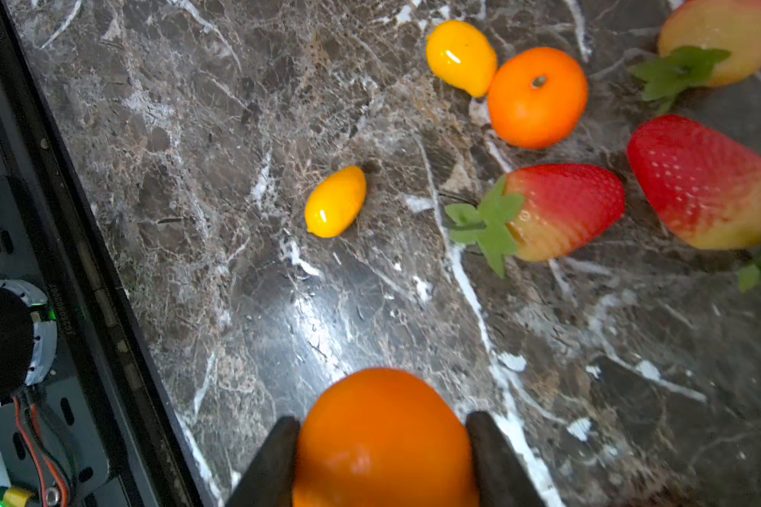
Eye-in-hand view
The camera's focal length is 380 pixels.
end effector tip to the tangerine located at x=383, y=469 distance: 2.3 centimeters
